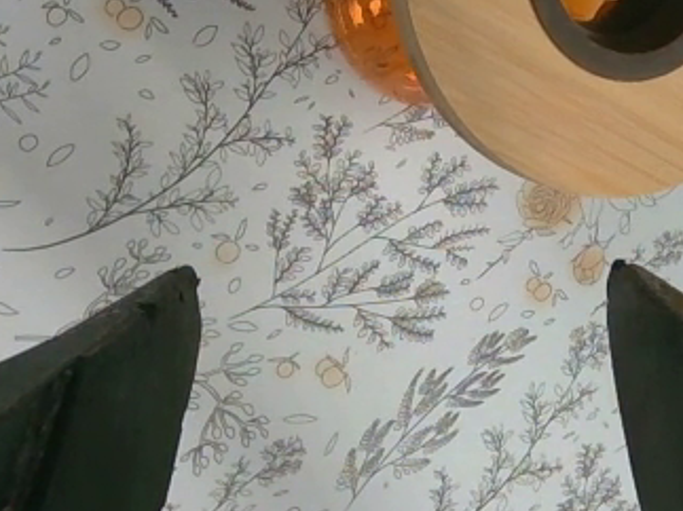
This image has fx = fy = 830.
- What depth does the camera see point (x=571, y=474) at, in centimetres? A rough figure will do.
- 40 cm
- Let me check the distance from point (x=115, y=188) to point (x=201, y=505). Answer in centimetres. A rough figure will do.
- 13 cm
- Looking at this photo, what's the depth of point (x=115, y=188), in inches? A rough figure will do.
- 12 in
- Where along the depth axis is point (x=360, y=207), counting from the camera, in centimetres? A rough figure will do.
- 34 cm
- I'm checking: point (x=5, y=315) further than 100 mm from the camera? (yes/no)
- yes
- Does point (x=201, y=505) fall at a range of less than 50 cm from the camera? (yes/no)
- yes
